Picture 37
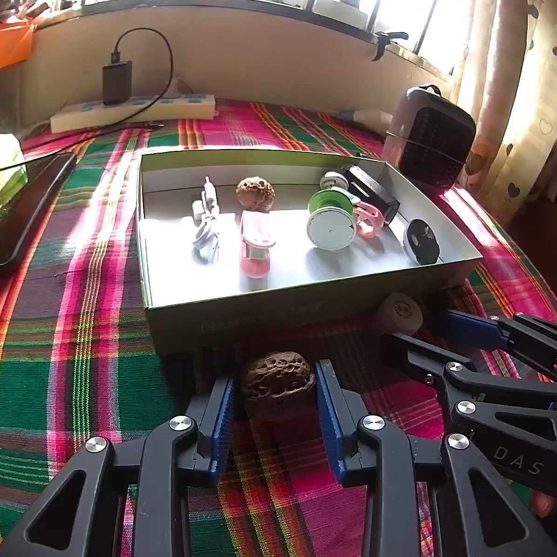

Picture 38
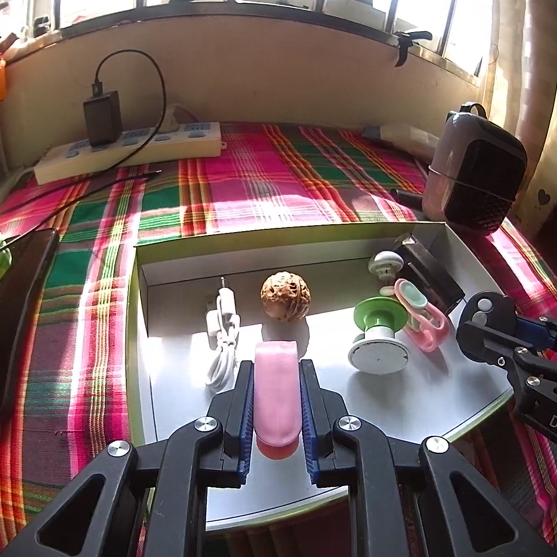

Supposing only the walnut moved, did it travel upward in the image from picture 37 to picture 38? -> Yes.
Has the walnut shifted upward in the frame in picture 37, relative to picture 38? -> No.
